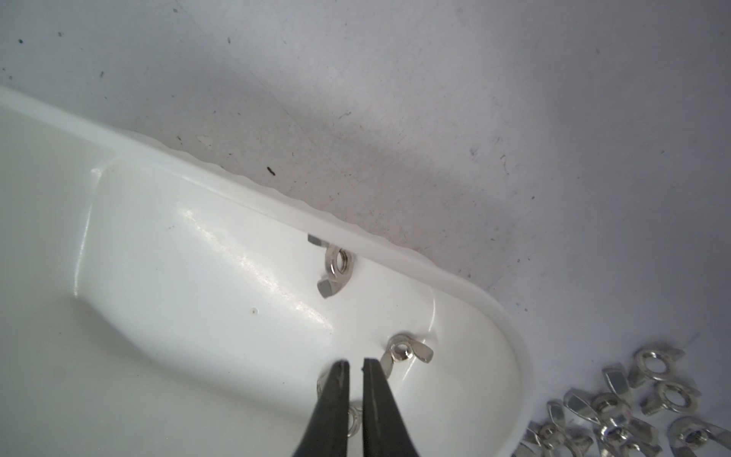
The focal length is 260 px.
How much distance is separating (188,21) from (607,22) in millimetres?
203

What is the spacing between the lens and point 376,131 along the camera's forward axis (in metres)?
0.134

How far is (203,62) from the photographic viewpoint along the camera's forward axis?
127 mm

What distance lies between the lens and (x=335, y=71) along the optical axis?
5.04 inches

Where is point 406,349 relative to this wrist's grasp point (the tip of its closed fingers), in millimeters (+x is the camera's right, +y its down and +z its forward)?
(30, 21, 68)

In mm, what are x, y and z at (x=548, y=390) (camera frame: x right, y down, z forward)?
(125, 99, 168)

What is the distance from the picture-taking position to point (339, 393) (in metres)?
0.076

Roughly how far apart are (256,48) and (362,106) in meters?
0.058

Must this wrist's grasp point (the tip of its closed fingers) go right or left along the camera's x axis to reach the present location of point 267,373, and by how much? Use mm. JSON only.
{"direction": "left", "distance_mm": 59}

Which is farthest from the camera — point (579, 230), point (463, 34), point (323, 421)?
point (579, 230)

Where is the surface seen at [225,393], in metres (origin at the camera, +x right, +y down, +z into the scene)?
(-0.087, 0.101, 0.168)

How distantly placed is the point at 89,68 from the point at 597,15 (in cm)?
25.0

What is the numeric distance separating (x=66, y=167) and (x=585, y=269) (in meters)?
0.299

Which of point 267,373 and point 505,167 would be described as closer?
point 505,167

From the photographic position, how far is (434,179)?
139mm

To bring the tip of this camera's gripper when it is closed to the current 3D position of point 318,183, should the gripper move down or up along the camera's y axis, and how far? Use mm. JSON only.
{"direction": "up", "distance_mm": 73}

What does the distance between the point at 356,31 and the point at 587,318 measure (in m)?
0.202

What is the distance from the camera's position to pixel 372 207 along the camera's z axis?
0.468ft

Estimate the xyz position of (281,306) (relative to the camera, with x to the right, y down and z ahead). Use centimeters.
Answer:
(-4.6, 4.4, 15.5)

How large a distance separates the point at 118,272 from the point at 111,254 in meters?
0.011

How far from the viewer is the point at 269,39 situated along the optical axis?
0.410 feet

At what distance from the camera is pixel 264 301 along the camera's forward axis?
0.505 feet

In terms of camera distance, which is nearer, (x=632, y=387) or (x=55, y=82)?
(x=55, y=82)

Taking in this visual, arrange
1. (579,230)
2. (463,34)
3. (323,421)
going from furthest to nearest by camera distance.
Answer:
1. (579,230)
2. (463,34)
3. (323,421)

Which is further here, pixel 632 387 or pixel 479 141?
pixel 632 387

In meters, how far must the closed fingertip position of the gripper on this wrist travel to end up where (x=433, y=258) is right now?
0.077

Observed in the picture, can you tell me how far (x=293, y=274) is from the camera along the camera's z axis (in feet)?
0.493
